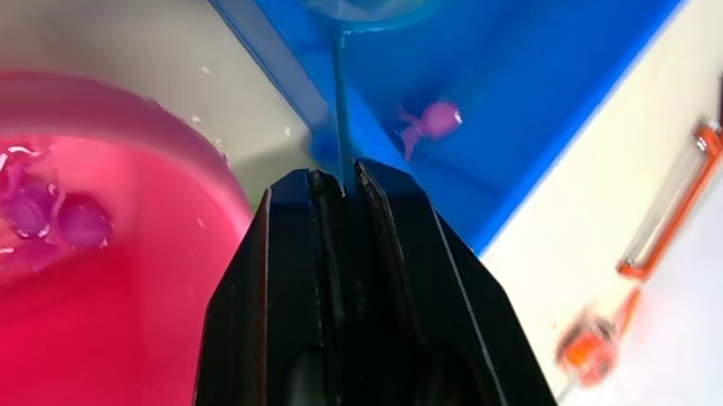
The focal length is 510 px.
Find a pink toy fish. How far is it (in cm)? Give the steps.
Location: (441, 119)
Edges: (400, 137), (462, 121)
Span in the image = √((462 - 400)² + (137 - 121)²) = 64 px
Actual span ≈ 3.0 cm
Distance from the camera = focal length · actual span / span in the image = 510 · 3.0 / 64 = 23.9 cm
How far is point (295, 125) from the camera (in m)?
0.232
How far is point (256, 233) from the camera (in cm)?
6.8
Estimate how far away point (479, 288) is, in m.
0.061
